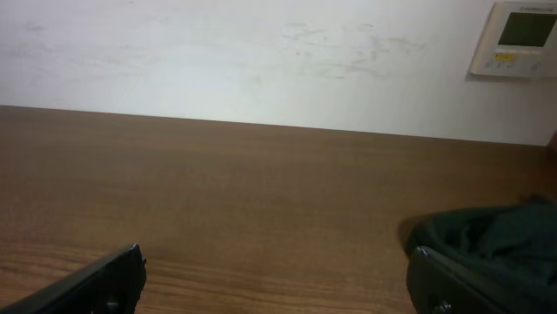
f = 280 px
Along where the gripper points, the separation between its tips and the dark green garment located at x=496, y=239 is 6.3 inches.
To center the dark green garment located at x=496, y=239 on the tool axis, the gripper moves 9.0 inches to the right and 5.1 inches down.
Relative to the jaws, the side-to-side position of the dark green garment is 9.0 inches to the right.
